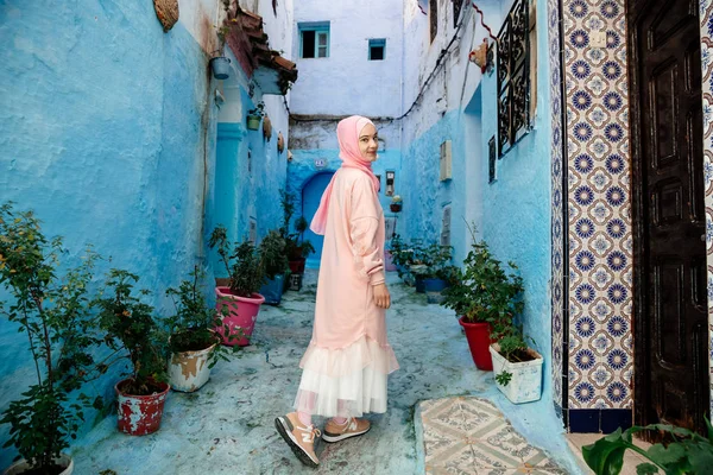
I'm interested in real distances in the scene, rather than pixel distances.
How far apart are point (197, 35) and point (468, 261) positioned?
10.2ft

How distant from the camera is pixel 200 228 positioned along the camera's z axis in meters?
4.08

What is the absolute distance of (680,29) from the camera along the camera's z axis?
1.79 meters

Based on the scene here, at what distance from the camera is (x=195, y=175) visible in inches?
155

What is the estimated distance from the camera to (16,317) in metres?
1.87

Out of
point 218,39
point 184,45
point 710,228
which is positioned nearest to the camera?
point 710,228

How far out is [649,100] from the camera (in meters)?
2.03

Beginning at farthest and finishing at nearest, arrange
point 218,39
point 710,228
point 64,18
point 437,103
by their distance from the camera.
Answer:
point 437,103, point 218,39, point 64,18, point 710,228

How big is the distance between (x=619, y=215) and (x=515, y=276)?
105 centimetres

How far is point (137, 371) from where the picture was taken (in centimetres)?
240

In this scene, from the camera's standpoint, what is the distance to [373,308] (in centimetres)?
223

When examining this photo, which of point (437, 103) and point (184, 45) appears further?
point (437, 103)

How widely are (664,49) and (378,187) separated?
1.41m

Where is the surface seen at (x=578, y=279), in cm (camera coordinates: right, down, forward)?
(109, 21, 215)

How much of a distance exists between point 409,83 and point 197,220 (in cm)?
710

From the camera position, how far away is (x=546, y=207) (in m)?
2.48

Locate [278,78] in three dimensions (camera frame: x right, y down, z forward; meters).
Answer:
(-1.04, -2.13, 5.83)

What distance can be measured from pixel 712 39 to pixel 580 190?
862 millimetres

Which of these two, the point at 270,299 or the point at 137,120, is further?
the point at 270,299

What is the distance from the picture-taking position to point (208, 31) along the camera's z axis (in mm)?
4191

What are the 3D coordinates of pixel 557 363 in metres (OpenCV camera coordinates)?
(1.04, 0.65, 2.25)

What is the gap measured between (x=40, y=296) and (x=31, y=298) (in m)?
0.24

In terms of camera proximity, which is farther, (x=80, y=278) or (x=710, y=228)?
(x=80, y=278)
